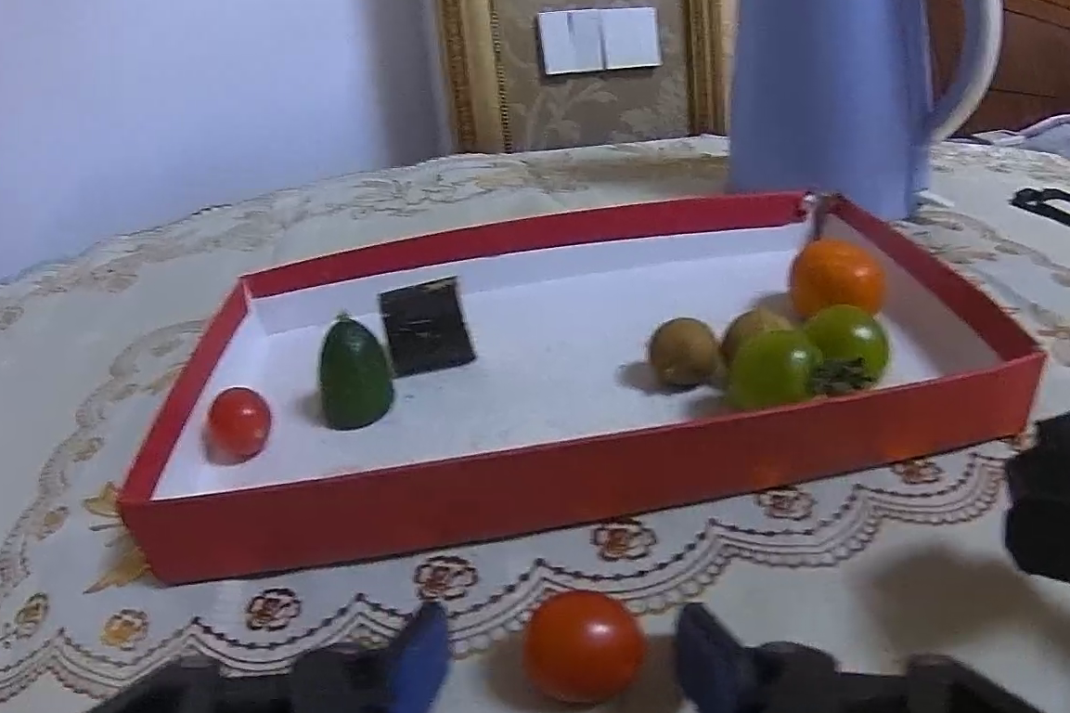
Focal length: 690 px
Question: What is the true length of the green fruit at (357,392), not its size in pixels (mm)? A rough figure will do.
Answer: 42 mm

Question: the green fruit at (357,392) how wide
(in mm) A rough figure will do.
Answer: 28 mm

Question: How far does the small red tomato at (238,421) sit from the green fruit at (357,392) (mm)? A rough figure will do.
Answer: 46 mm

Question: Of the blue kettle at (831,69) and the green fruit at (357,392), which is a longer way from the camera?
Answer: the blue kettle

